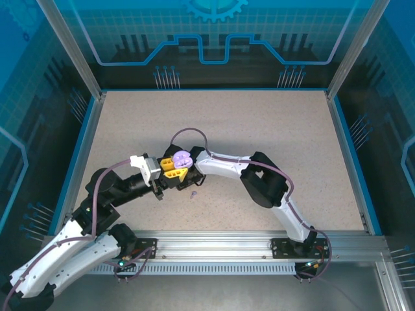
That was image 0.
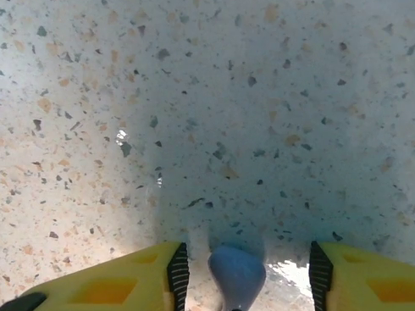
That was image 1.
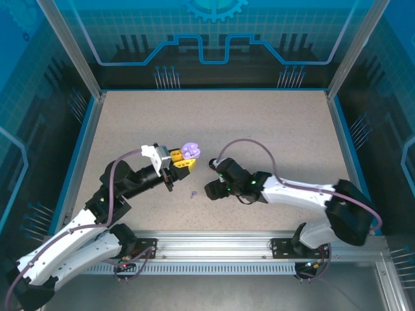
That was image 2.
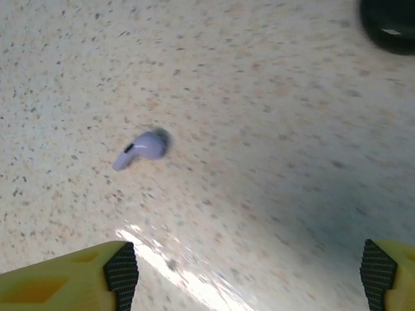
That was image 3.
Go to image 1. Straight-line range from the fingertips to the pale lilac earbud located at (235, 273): 0.7 cm.
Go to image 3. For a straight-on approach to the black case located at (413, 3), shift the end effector 7.6 cm to the right and 5.9 cm up.
